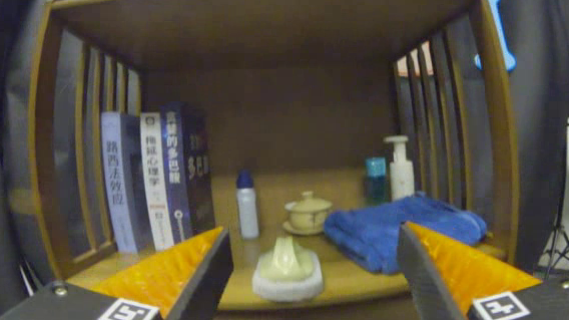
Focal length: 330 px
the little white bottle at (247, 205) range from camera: 54.9 centimeters.
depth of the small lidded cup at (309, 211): 53.2 centimeters.
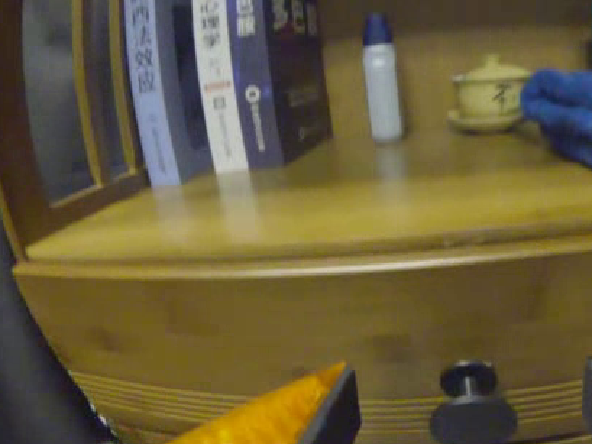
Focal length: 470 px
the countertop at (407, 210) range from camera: 23.7 centimeters.
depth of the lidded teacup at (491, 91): 36.8 centimeters.
